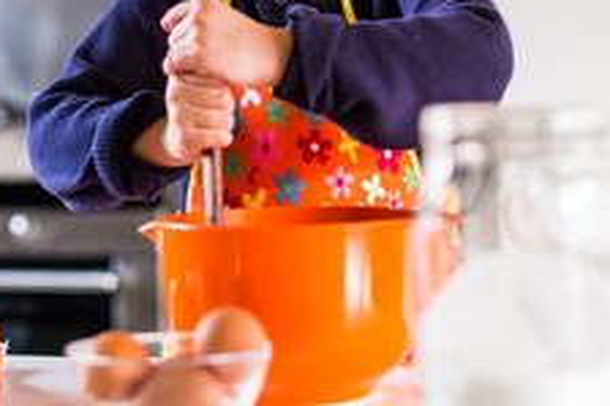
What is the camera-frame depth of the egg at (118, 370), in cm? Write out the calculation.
Opposite edges: (114, 331), (114, 400)
True size across the view ≈ 3.4 cm
Size in the image = 400 − 331 = 69 px
Focal length ≈ 1540 px
Depth = focal length × true size / size in the image = 1540 × 3.4 / 69 = 75.9 cm
